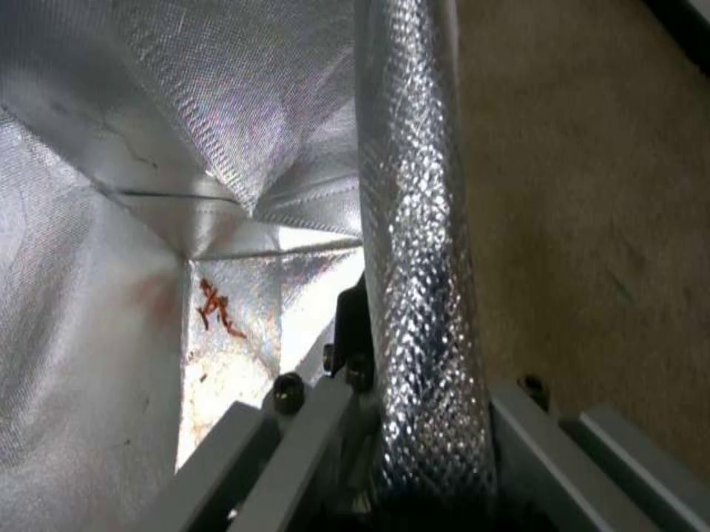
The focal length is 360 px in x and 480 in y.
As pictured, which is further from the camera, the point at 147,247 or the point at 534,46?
the point at 534,46

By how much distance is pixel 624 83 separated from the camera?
709 mm

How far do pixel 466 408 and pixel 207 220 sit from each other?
24.1 cm

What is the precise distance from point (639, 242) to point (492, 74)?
0.36 m

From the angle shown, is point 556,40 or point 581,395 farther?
point 556,40

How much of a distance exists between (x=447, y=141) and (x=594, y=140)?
0.72 meters

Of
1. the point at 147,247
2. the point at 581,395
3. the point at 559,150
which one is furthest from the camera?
the point at 559,150

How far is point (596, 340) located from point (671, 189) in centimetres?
28.8

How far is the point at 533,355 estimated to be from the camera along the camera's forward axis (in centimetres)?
49.1

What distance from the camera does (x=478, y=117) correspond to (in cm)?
68.5

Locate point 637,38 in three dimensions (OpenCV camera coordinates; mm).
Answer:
(606, -370, 757)

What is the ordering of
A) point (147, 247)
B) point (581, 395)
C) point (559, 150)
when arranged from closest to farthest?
point (147, 247) < point (581, 395) < point (559, 150)

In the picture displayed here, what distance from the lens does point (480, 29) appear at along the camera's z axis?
797 mm

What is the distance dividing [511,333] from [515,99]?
38.9 centimetres

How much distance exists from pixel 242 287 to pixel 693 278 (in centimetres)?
65.0

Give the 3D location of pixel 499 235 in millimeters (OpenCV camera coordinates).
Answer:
(232, -40, 572)

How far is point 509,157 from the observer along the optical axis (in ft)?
2.12

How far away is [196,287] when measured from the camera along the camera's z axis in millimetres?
329

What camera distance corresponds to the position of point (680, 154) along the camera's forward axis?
0.63 metres

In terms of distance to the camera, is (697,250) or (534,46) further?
(534,46)

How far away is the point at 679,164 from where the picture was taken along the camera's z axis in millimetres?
623

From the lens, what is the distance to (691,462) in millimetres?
436

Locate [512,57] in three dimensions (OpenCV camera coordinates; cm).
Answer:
(33.4, -33.6, 75.4)
